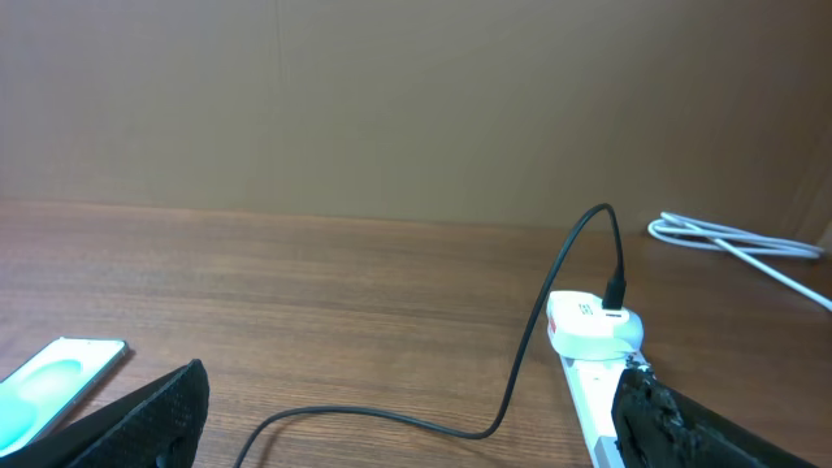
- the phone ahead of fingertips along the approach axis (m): 0.17
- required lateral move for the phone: left
